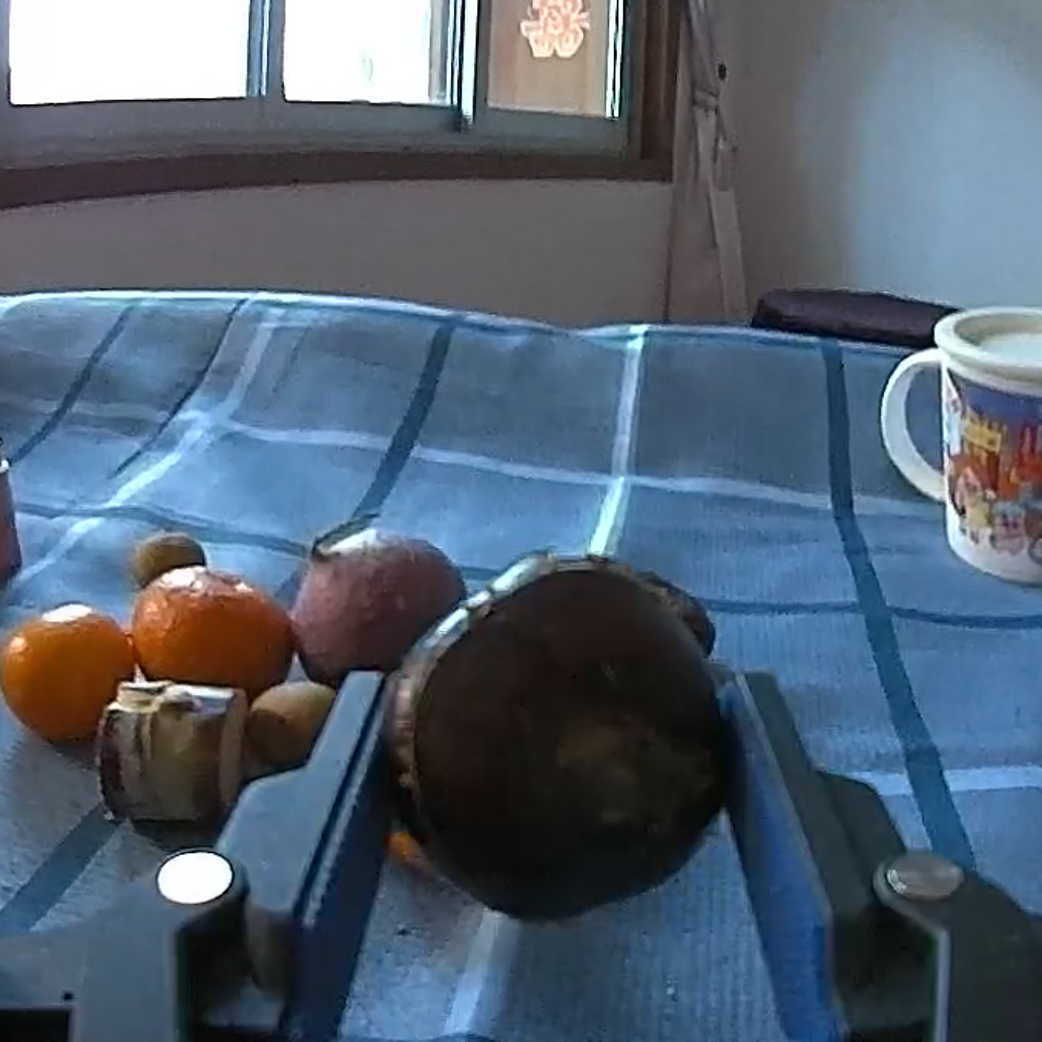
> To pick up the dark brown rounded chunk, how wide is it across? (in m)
0.038
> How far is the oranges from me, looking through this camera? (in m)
0.220
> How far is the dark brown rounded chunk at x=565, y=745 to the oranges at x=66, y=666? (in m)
0.178
